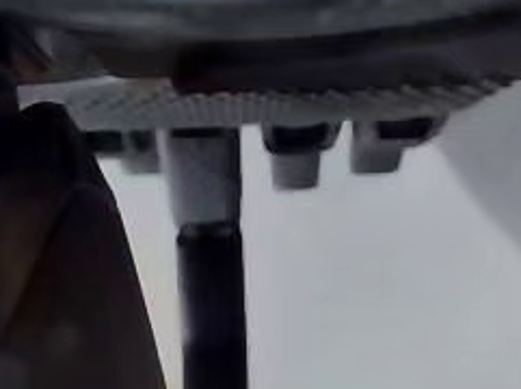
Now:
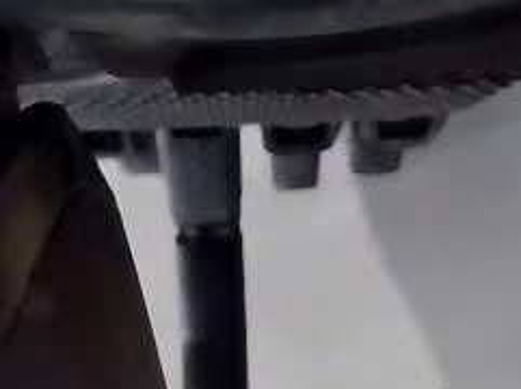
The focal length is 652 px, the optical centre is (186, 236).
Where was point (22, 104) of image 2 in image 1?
on the gripper
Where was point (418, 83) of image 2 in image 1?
on the gripper
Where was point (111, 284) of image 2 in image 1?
on the gripper
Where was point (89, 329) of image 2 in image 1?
on the gripper
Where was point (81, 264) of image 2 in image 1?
on the gripper
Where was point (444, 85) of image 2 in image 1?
on the gripper
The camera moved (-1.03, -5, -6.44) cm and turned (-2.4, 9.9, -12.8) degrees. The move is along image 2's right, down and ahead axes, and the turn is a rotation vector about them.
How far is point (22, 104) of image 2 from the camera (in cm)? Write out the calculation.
Match in image 1: it moves with the camera, so can't triangulate
Depth ~ 7.4 cm
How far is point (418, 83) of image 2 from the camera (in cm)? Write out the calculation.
Match in image 1: it moves with the camera, so can't triangulate
Depth ~ 7.1 cm
